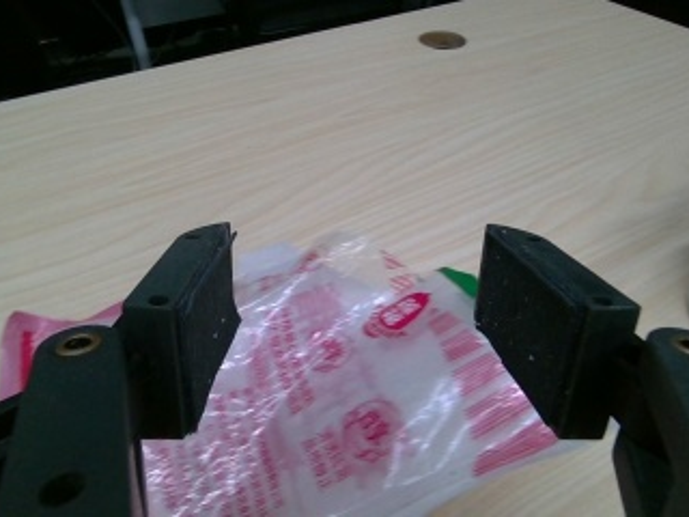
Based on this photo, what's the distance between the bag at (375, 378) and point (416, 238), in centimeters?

14

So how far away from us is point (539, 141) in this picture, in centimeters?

36

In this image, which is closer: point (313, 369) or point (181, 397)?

point (181, 397)

